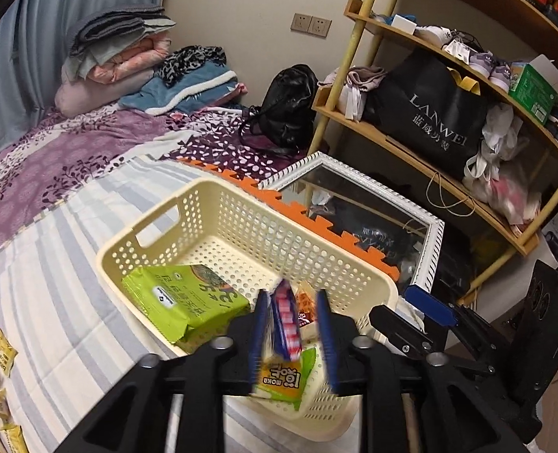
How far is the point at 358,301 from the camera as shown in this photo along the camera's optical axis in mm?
290

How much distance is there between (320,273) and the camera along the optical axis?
0.299 metres

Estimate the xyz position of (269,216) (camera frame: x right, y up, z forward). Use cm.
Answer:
(-1.2, 1.2, 29.7)

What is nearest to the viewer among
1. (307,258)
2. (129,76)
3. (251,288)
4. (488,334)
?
(488,334)

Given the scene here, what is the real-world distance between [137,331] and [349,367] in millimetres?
284

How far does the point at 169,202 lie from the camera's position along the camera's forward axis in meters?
0.276

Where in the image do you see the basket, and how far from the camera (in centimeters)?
(198, 199), 32.2 centimeters

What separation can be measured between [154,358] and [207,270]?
0.236 metres

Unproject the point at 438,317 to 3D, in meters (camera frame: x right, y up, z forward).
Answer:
(0.145, -0.082, 0.174)

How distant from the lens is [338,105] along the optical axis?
2.084ft

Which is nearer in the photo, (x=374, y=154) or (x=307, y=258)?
(x=307, y=258)

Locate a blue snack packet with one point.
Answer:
[287, 325]

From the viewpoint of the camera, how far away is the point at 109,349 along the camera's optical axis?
0.221 meters

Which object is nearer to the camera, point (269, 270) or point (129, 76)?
point (269, 270)

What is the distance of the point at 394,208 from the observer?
568 millimetres

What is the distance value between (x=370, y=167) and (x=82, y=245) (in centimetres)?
98.6

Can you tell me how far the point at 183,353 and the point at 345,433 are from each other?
212 mm

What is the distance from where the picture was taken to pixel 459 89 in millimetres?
366

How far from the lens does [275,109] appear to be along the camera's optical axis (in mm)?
793
